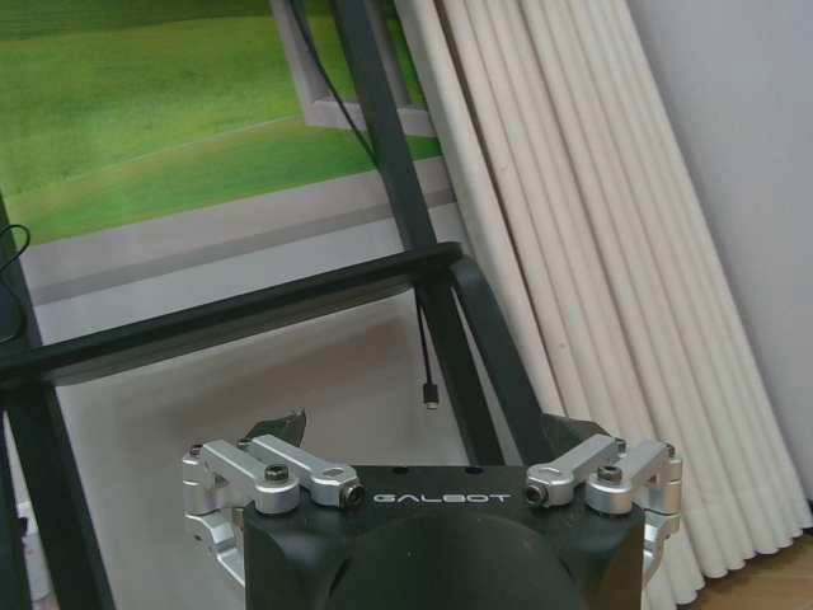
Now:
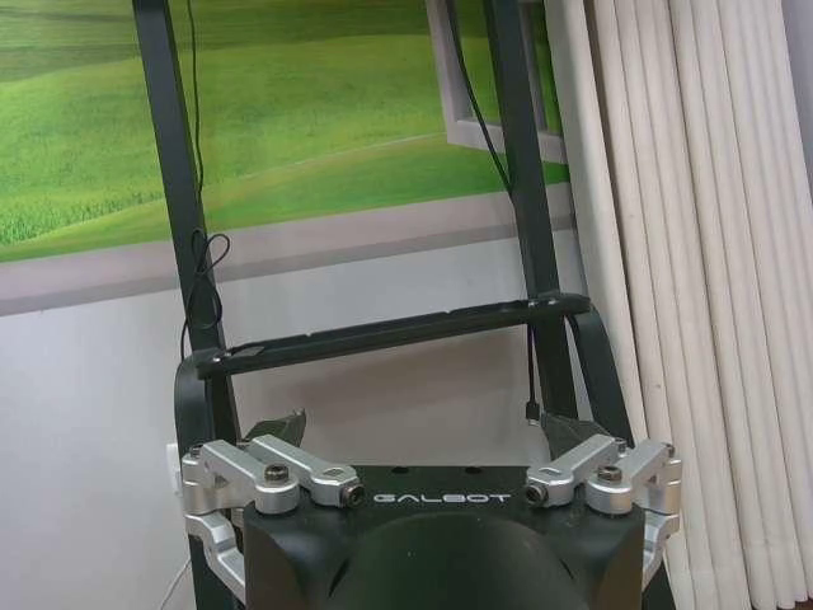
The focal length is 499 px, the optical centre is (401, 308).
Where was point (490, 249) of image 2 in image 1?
[367, 233]
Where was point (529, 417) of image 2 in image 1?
[427, 400]
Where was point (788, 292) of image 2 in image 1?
[673, 234]
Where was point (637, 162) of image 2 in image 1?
[500, 116]
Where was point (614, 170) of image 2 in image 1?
[479, 127]
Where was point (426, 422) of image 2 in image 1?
[322, 433]
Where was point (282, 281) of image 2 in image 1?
[131, 292]
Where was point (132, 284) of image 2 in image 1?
out of view
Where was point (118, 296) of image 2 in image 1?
out of view
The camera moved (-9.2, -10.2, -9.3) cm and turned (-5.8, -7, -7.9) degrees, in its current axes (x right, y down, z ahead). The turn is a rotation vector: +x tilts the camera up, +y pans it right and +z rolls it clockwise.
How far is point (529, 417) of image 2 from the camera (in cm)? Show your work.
In image 1: (427, 400)
Lens distortion: small
With the camera's turn undone = (427, 400) rotated by (5.8, 7, 7.9) degrees = (478, 356)
Parallax in y = 356 - 417 = -61 px
Pixels from centre = 356 - 308 = 48 px
Depth = (focal length * move down - pixels from centre * move ahead) / parallax = (499 * (-10.2) - 48 * (-9.3)) / (-61) = (-5089.8 - (-446.4)) / (-61) = -4643.4 / (-61) = 76.1 cm
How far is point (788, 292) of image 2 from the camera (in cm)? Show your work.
In image 1: (673, 234)
Lens distortion: small
With the camera's turn undone = (673, 234) rotated by (5.8, 7, 7.9) degrees = (776, 220)
Parallax in y = 220 - 292 = -72 px
Pixels from centre = 220 - 308 = -88 px
Depth = (focal length * move down - pixels from centre * move ahead) / parallax = (499 * (-10.2) - (-88) * (-9.3)) / (-72) = (-5089.8 - 818.4) / (-72) = -5908.2 / (-72) = 82.1 cm
